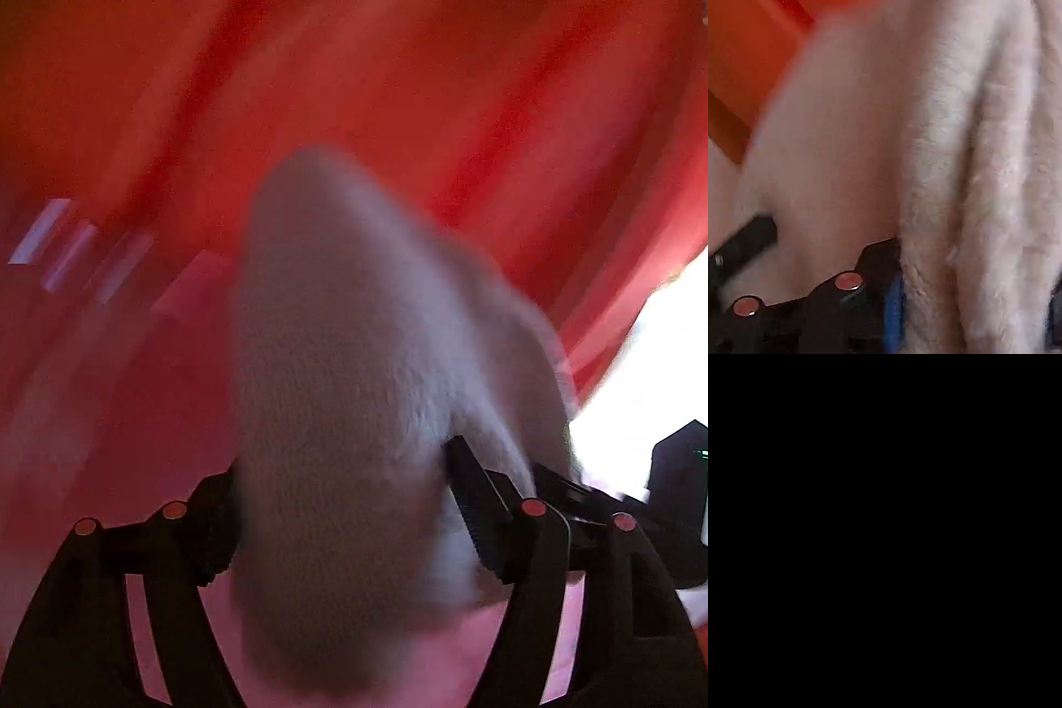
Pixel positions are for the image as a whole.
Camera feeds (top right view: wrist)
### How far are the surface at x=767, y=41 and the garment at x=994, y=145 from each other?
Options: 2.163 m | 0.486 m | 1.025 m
0.486 m

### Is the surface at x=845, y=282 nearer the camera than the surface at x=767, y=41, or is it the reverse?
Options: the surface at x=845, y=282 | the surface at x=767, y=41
the surface at x=845, y=282

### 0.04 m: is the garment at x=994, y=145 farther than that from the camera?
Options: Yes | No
Yes

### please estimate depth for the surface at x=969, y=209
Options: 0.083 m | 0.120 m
0.083 m

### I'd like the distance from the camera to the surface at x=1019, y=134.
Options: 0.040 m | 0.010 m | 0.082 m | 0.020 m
0.082 m

